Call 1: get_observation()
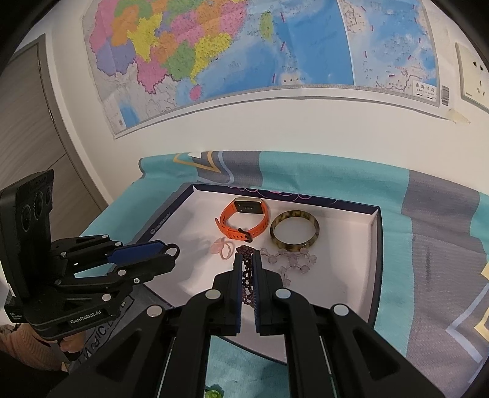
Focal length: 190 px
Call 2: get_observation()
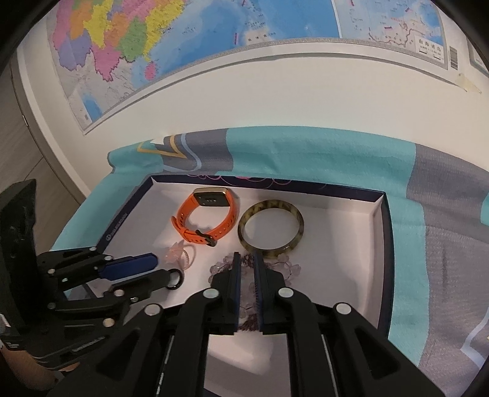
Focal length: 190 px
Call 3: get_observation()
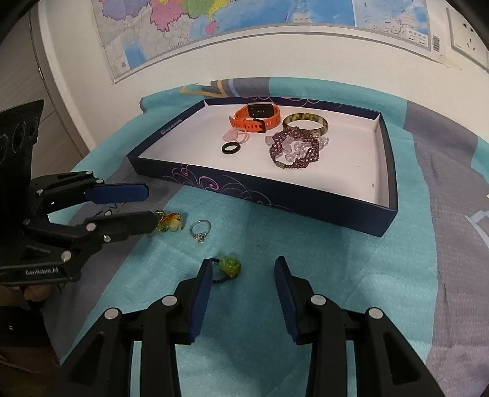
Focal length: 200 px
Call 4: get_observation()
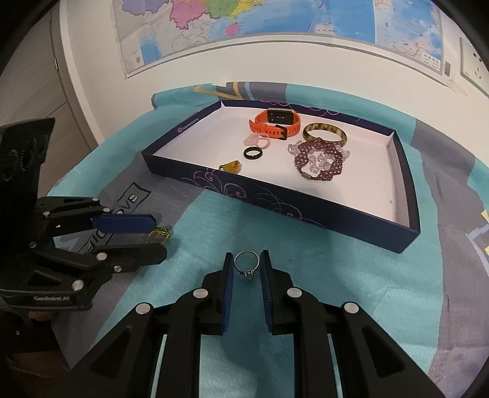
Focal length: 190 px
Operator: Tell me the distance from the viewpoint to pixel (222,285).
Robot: 86 mm
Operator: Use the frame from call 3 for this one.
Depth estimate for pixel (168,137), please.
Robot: 278 mm
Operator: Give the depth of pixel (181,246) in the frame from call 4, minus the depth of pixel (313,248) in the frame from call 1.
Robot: -57 mm
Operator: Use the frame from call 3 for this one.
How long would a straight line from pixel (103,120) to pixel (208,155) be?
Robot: 958 mm
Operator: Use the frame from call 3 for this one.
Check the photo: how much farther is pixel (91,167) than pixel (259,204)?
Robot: 154 mm
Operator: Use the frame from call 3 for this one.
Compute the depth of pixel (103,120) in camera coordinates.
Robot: 782 mm
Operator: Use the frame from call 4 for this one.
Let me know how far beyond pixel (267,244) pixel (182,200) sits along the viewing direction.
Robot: 42 mm
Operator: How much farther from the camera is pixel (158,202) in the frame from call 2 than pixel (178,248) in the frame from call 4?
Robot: 103 mm
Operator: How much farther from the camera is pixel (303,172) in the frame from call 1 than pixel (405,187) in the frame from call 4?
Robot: 155 mm
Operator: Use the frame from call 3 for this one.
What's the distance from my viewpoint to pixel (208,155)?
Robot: 237 mm
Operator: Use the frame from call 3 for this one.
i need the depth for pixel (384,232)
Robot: 117 mm
